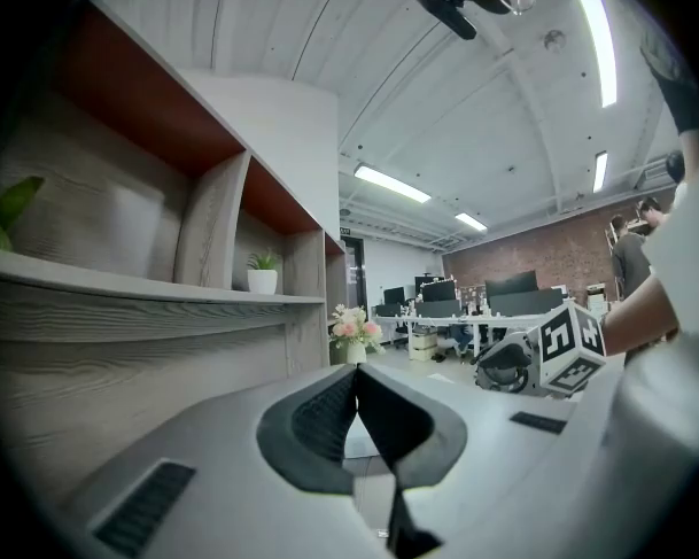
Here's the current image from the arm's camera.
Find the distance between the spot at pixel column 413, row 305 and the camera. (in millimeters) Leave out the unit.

3010

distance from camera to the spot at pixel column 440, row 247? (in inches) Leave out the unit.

184.0

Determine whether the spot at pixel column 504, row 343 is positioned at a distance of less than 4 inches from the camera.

No.

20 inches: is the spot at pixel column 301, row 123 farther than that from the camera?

Yes.

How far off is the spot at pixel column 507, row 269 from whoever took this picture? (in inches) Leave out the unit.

138.9

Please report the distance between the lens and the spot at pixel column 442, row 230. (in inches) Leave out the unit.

158.5

